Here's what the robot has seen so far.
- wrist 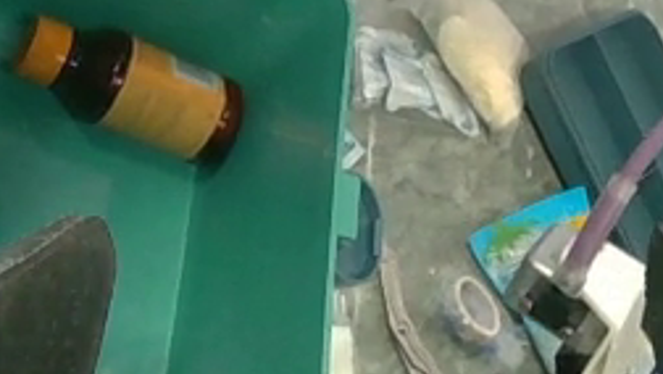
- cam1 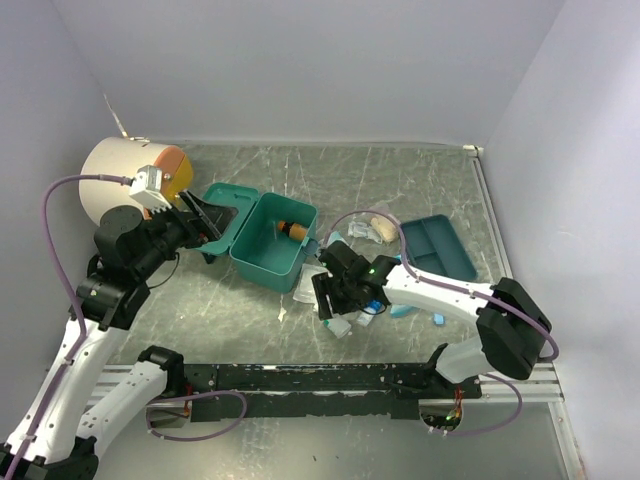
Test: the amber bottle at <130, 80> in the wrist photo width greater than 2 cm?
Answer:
yes
